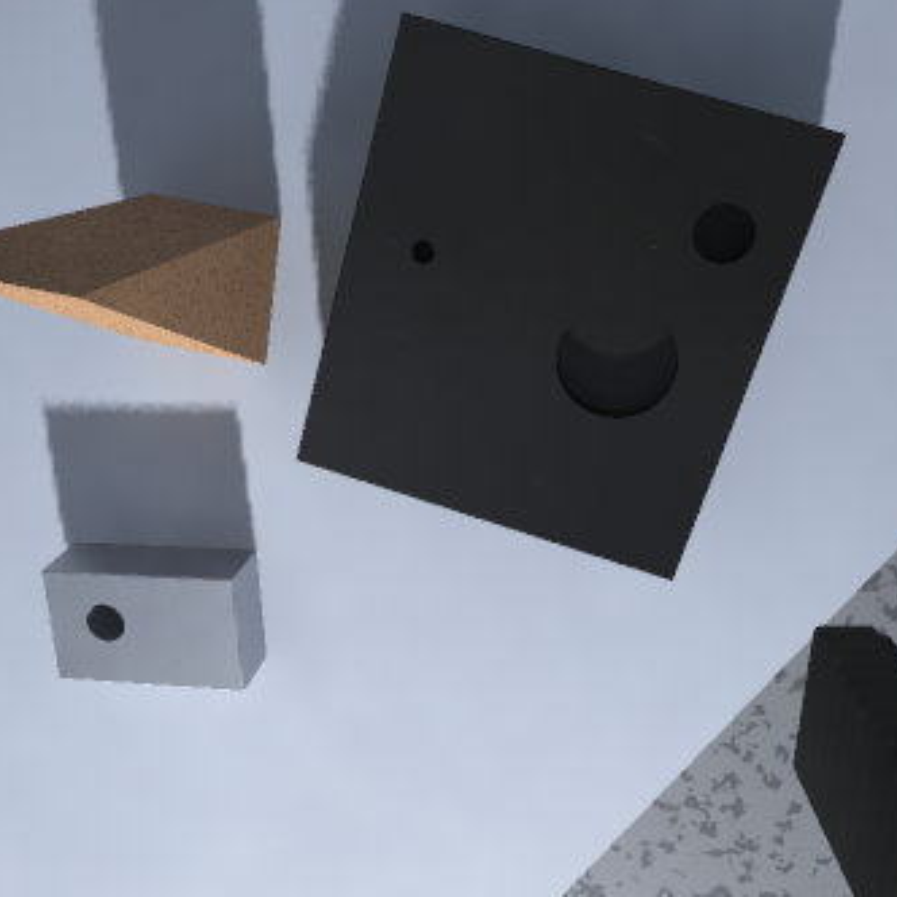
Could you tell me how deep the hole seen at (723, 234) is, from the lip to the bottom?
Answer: 1.0 cm.
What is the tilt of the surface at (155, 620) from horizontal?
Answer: 0°.
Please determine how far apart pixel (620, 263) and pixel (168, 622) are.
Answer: 17.8 cm.
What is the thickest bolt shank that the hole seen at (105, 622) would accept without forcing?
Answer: 1.3 cm.
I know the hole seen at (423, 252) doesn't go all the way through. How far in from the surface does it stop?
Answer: 1.0 cm.
